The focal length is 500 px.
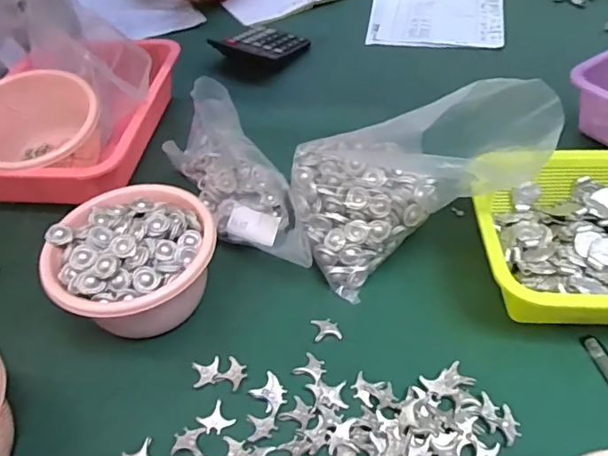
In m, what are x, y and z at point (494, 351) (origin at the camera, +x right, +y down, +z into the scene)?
(0.167, 0.108, 0.437)

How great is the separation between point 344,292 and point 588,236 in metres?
0.234

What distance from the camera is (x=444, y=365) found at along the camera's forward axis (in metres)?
0.428

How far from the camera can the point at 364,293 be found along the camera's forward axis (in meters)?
0.490

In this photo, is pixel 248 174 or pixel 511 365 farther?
pixel 248 174

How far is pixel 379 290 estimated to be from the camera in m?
0.492

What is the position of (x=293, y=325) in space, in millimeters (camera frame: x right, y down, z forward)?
(-10, 92, 467)

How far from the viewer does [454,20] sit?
0.858 m

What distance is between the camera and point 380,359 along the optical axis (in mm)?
440

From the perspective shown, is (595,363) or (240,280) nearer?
(595,363)

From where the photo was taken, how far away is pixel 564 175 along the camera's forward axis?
20.93 inches

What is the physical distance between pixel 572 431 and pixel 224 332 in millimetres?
301

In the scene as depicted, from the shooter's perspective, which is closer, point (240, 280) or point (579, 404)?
point (579, 404)

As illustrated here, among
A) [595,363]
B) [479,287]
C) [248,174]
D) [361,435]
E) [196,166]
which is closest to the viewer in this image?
[361,435]

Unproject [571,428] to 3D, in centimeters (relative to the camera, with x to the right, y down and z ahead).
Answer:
(20.8, 15.6, 38.8)

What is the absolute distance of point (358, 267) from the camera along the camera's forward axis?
48.1 cm

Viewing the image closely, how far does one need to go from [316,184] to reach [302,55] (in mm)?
417

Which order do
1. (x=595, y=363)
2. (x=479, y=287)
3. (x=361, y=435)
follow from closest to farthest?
(x=361, y=435) < (x=595, y=363) < (x=479, y=287)

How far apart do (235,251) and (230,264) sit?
0.015m

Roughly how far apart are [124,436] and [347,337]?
204mm

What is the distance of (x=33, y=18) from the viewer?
59.8cm

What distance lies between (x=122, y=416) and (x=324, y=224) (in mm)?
244

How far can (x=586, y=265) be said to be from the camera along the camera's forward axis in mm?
455
